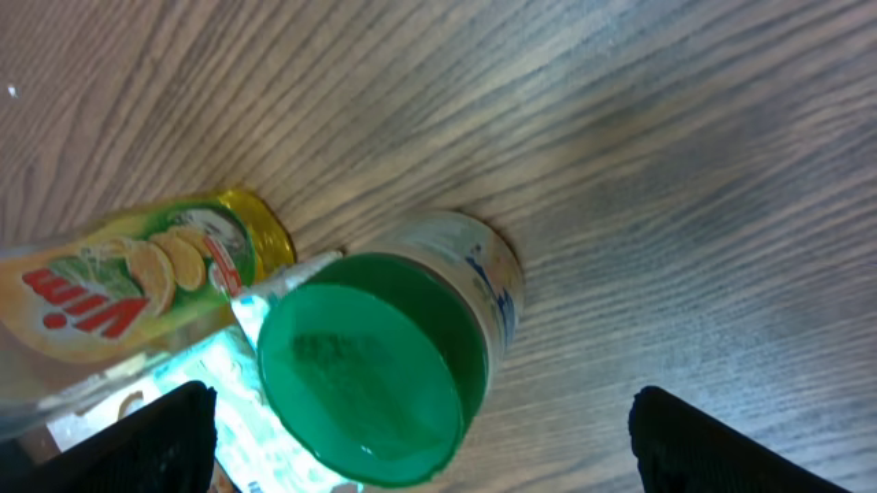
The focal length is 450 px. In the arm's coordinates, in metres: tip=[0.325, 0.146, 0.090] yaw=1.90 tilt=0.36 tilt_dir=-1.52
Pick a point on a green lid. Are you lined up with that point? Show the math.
Green lid: at (370, 363)
Where the gripper would land: (464, 351)
Error right in the image ≈ -0.024 m
Error up in the image ≈ -0.005 m
Image right, in the arm's axes = (cos(yaw), sin(yaw)) = (cos(1.90), sin(1.90)) = (-0.323, 0.946)
Image up, in the arm's axes = (-sin(yaw), cos(yaw)) = (-0.946, -0.323)
Move = error right × image right + error up × image up = -0.024 × (-0.323, 0.946) + (-0.005) × (-0.946, -0.323) = (0.012, -0.021) m
New position = tip + move = (0.325, 0.146) + (0.012, -0.021) = (0.337, 0.125) m
Distance to move = √(0.012² + (-0.021)²) = 0.024 m
Lined up (within 0.02 m)? 0.024 ≥ 0.02, so no
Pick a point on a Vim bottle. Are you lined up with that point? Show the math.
Vim bottle: at (122, 280)
Where the gripper would land: (464, 351)
Error right in the image ≈ -0.122 m
Error up in the image ≈ 0.002 m
Image right, in the arm's axes = (cos(yaw), sin(yaw)) = (cos(1.90), sin(1.90)) = (-0.323, 0.946)
Image up, in the arm's axes = (-sin(yaw), cos(yaw)) = (-0.946, -0.323)
Move = error right × image right + error up × image up = -0.122 × (-0.323, 0.946) + 0.002 × (-0.946, -0.323) = (0.038, -0.116) m
New position = tip + move = (0.325, 0.146) + (0.038, -0.116) = (0.363, 0.030) m
Distance to move = √(0.038² + (-0.116)²) = 0.122 m
Lined up (within 0.02 m)? 0.122 ≥ 0.02, so no
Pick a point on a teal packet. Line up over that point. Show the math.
Teal packet: at (244, 406)
Where the gripper would land: (464, 351)
Error right in the image ≈ -0.136 m
Error up in the image ≈ -0.096 m
Image right, in the arm's axes = (cos(yaw), sin(yaw)) = (cos(1.90), sin(1.90)) = (-0.323, 0.946)
Image up, in the arm's axes = (-sin(yaw), cos(yaw)) = (-0.946, -0.323)
Move = error right × image right + error up × image up = -0.136 × (-0.323, 0.946) + (-0.096) × (-0.946, -0.323) = (0.135, -0.098) m
New position = tip + move = (0.325, 0.146) + (0.135, -0.098) = (0.460, 0.048) m
Distance to move = √(0.135² + (-0.098)²) = 0.167 m
Lined up to begin with (within 0.02 m)? 0.167 ≥ 0.02, so no
